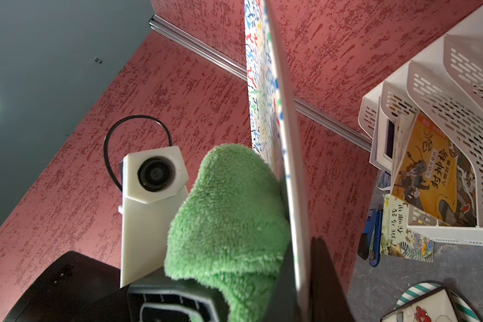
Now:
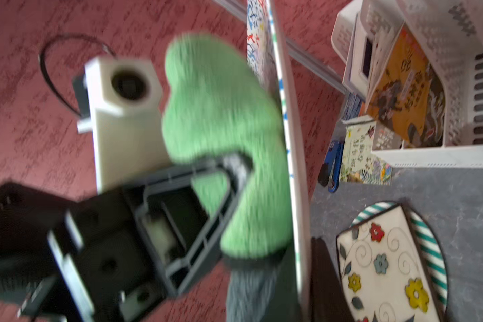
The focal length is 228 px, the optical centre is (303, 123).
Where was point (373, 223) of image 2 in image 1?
[418, 307]
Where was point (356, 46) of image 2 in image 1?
[380, 129]
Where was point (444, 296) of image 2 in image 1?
out of view
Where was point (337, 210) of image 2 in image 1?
[380, 287]
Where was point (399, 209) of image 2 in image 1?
[443, 293]
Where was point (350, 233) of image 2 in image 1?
[394, 317]
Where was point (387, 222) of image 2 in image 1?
[432, 307]
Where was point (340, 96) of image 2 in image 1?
hidden
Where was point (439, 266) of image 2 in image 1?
out of view
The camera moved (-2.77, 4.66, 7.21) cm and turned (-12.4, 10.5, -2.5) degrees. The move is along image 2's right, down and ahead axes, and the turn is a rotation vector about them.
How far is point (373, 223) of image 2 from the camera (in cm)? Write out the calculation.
In image 1: (418, 307)
Lens distortion: small, but non-square pixels can throw off triangulation
Estimated depth: about 53.4 cm
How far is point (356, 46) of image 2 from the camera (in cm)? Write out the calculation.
In image 1: (380, 129)
Lens distortion: small, but non-square pixels can throw off triangulation
Estimated depth: about 46.0 cm
